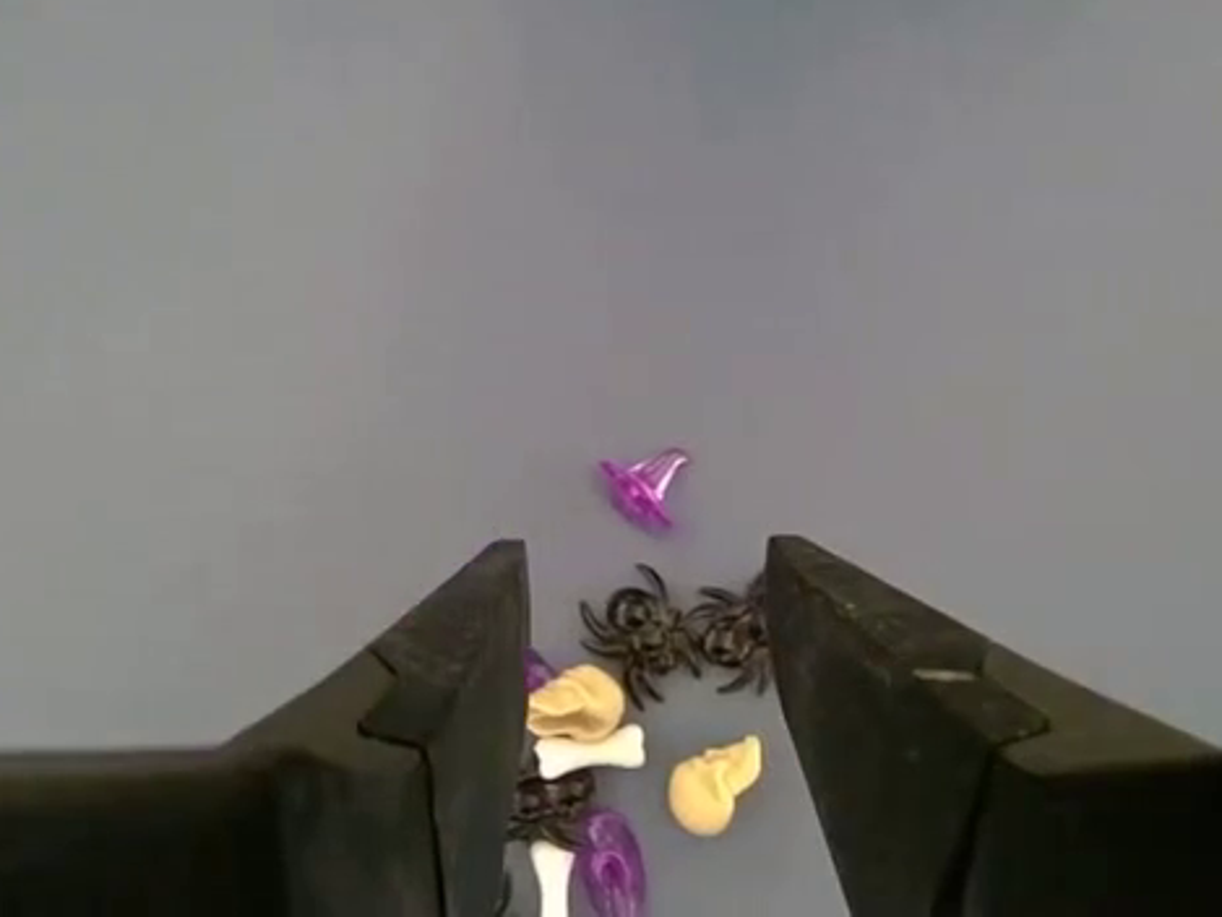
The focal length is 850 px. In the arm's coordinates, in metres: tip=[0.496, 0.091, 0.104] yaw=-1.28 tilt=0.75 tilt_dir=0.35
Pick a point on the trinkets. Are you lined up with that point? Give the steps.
Trinkets: at (587, 756)
Where the gripper would land if it went straight down: (629, 687)
Gap right in the image ≈ -0.010 m
Gap up in the image ≈ -0.016 m
Image right, in the arm's axes = (cos(yaw), sin(yaw)) = (cos(-1.28), sin(-1.28)) = (0.287, -0.958)
Image up, in the arm's axes = (-sin(yaw), cos(yaw)) = (0.958, 0.287)
Move = gap right * image right + gap up * image up = -0.010 * (0.287, -0.958) + (-0.016) * (0.958, 0.287) = (-0.018, 0.005) m
Goal = tip + move = (0.496, 0.091) + (-0.018, 0.005) = (0.478, 0.096) m
Distance to move = sqrt((-0.018)^2 + 0.005^2) = 0.019 m
Lined up (within 0.02 m)? 0.019 < 0.02, so yes
